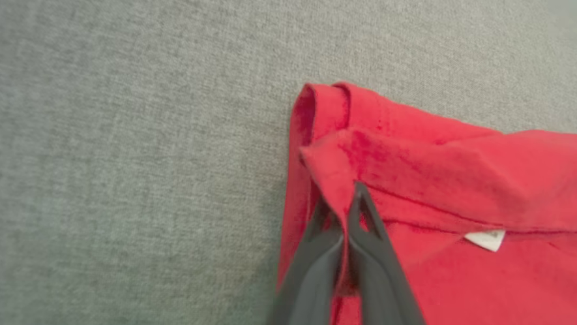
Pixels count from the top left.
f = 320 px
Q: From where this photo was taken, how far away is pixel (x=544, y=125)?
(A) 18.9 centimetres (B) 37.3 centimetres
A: (A) 18.9 centimetres
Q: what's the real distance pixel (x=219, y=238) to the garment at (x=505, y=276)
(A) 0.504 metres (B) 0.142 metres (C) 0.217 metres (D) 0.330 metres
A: (B) 0.142 metres
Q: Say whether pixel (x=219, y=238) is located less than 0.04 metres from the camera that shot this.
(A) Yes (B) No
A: (B) No
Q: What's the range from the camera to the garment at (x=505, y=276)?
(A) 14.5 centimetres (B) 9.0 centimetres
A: (A) 14.5 centimetres
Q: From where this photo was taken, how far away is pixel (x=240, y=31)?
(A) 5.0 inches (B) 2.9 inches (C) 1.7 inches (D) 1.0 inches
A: (A) 5.0 inches
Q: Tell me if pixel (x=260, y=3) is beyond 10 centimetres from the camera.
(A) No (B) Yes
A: (B) Yes
